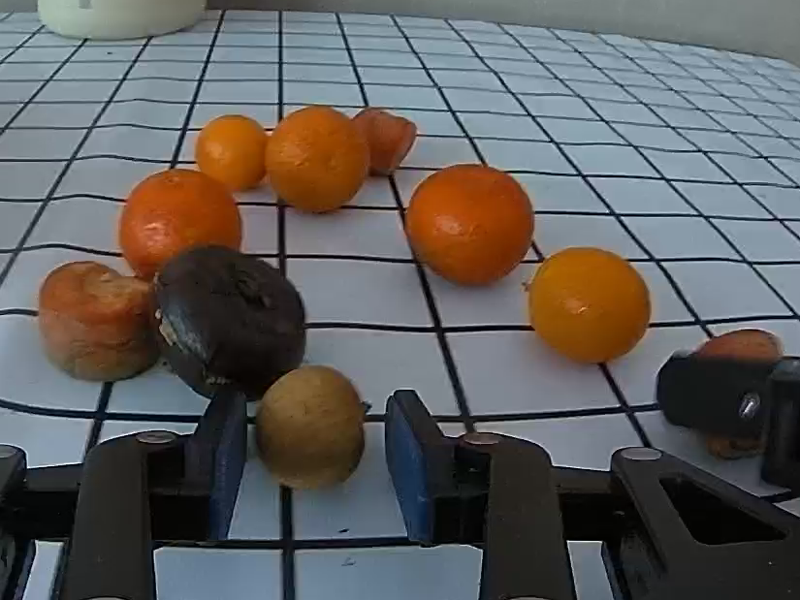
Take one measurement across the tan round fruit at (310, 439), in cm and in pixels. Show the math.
Real size ≈ 2.8 cm
Edge pixels: (310, 365), (310, 489)
Apparent size = 489 - 365 = 124 px
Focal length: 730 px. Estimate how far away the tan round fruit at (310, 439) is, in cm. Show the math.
Distance from the camera = focal length * real size / apparent size = 730 * 2.8 / 124 = 16.5 cm
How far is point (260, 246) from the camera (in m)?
0.26
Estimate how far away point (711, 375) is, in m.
0.14
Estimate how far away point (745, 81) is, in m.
0.53
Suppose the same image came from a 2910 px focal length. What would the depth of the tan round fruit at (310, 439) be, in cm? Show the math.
Distance from the camera = focal length * real size / apparent size = 2910 * 2.8 / 124 = 65.7 cm
